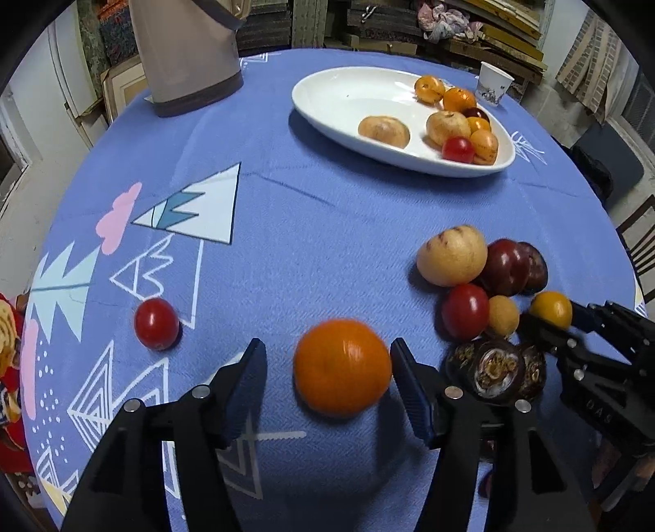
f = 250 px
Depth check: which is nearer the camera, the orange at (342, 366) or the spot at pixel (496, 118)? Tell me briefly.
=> The orange at (342, 366), I think.
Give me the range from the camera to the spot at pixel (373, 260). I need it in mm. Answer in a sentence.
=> It's roughly 164 mm from the lens.
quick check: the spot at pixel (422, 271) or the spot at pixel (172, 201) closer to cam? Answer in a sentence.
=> That would be the spot at pixel (422, 271).
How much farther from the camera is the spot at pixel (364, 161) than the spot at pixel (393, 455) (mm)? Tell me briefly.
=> 97 mm behind.
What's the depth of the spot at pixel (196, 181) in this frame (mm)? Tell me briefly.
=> Approximately 195 mm.
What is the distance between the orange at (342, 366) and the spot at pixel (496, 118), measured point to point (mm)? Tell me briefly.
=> 483 mm or so.
